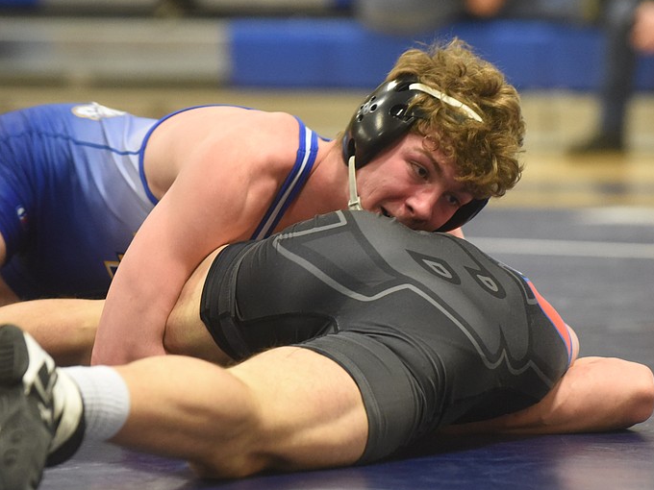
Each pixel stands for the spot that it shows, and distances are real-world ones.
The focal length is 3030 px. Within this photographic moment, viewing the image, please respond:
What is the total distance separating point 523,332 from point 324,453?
51 centimetres

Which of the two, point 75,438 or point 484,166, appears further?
point 484,166

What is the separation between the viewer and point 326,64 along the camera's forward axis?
624 inches

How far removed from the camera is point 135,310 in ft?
14.6

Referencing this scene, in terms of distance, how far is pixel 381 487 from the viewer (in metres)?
3.92

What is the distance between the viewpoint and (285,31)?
1618cm

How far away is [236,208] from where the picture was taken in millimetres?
4553

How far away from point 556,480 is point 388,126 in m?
0.77

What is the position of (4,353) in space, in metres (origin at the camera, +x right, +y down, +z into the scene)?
(-0.36, 0.12, 3.33)

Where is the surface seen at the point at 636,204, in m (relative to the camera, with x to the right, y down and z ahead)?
(1.12, -0.15, 11.00)

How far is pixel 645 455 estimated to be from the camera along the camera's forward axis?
436 cm

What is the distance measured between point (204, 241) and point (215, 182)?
3.7 inches

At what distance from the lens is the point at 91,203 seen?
5.31 meters

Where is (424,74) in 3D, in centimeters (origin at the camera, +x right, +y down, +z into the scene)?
(15, -27, 471)

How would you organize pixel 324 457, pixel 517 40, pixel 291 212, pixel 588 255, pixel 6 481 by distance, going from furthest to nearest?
pixel 517 40 → pixel 588 255 → pixel 291 212 → pixel 324 457 → pixel 6 481

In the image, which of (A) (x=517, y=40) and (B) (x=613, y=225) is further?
(A) (x=517, y=40)

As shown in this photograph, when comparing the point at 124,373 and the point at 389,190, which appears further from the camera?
the point at 389,190

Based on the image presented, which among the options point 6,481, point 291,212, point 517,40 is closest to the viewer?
point 6,481

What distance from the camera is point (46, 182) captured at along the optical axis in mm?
5338

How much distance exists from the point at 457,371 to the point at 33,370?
1012 mm

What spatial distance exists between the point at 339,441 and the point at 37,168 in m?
1.48

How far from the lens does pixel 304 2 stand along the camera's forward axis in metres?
17.0

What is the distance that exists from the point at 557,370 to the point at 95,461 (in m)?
0.74
